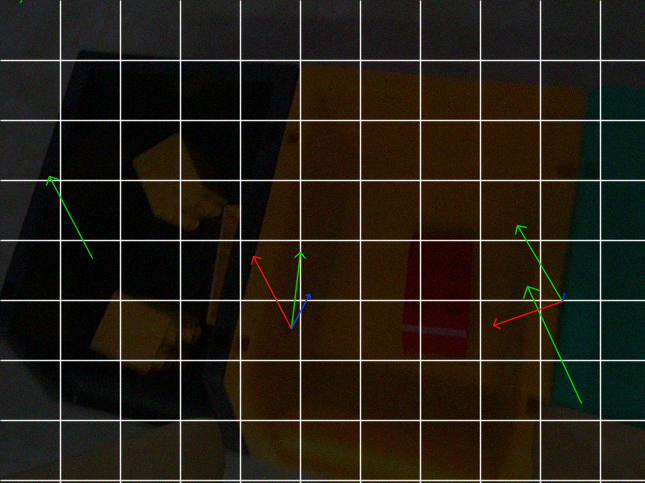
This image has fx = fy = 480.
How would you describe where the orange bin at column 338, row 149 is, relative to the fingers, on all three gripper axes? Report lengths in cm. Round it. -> 2 left, then 1 up, then 18 forward
